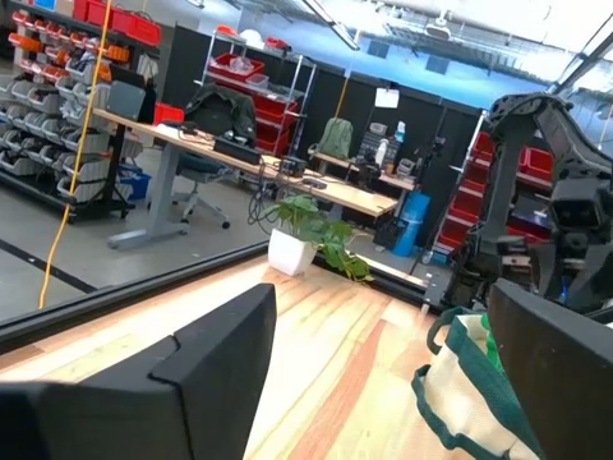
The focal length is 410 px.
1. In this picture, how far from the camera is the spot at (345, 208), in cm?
253.8
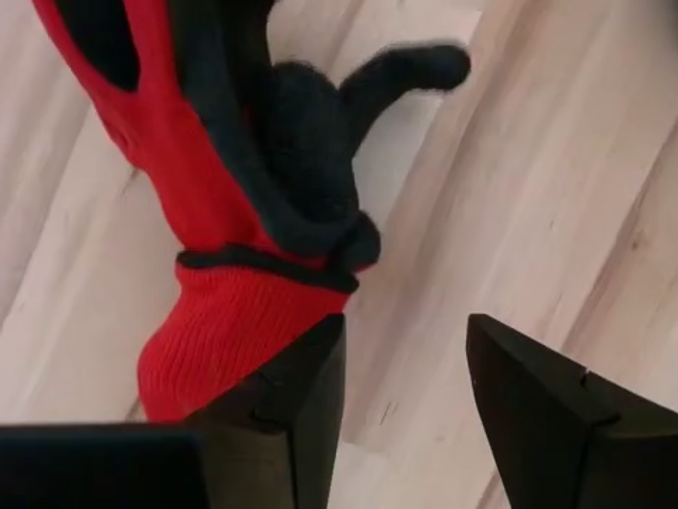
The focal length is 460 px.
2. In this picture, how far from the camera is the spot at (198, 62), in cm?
10.1
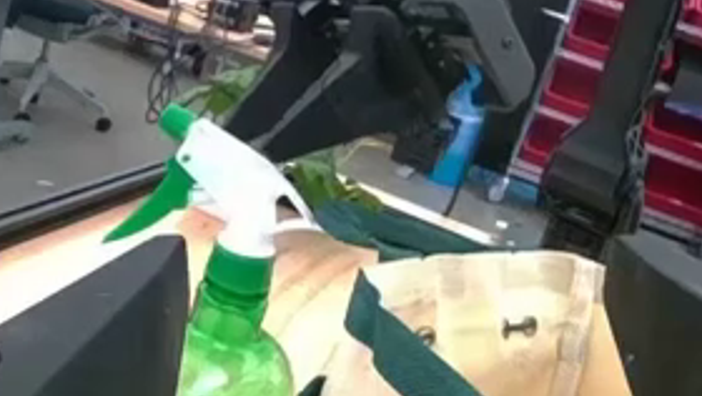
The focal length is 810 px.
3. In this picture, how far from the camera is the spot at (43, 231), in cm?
59.0
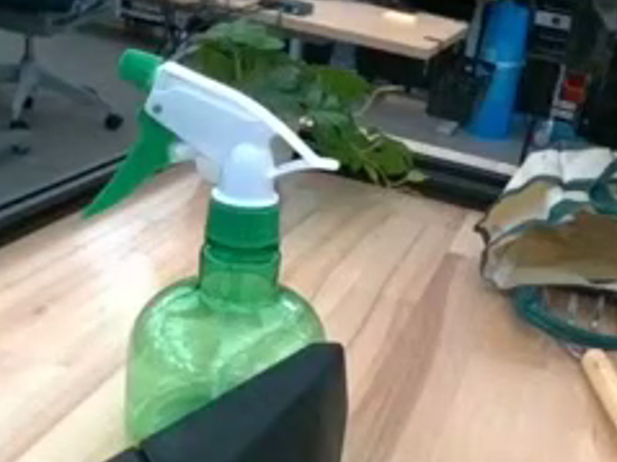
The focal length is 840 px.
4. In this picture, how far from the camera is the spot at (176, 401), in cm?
36.0
